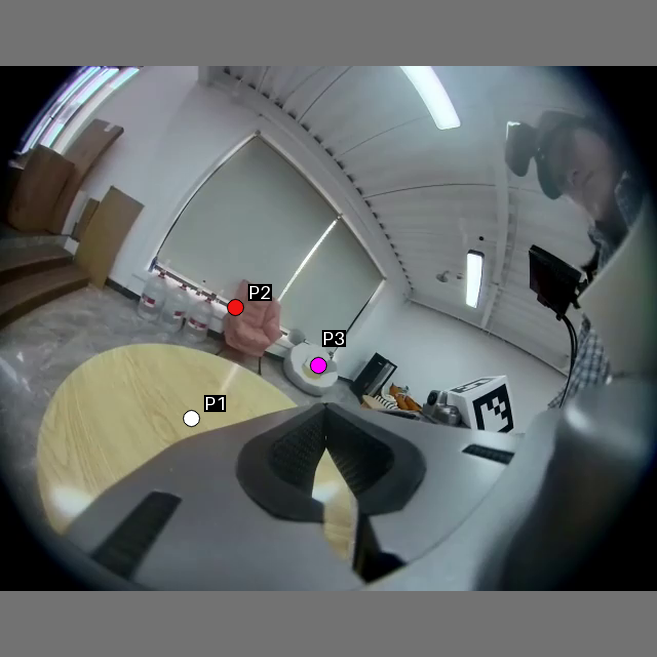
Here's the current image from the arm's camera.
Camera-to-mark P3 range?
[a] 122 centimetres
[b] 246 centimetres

b

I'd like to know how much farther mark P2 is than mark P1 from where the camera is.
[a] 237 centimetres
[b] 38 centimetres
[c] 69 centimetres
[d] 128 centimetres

d

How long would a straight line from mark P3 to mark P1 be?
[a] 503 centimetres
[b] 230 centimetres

b

